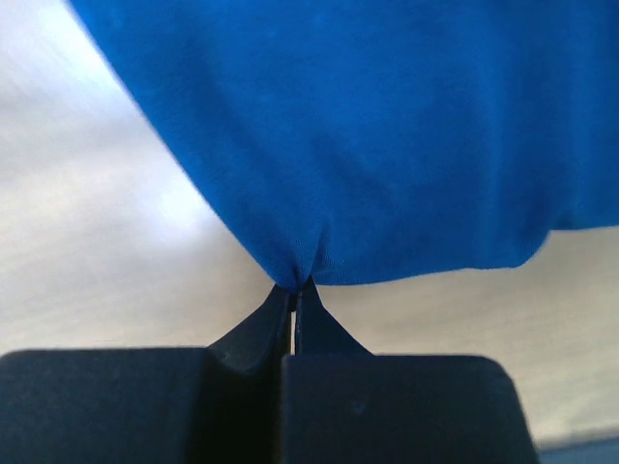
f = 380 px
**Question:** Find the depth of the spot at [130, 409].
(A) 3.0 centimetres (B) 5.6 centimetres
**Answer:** A

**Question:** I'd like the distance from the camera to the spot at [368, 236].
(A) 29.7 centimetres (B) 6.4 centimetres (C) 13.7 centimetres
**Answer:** C

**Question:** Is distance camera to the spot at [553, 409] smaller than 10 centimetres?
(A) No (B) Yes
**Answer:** A

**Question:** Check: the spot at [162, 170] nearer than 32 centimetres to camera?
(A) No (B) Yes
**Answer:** B

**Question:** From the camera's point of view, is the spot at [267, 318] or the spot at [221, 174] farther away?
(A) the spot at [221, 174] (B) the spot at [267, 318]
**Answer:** A

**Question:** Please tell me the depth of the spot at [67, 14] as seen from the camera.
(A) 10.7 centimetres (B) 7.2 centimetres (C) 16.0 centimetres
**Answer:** A

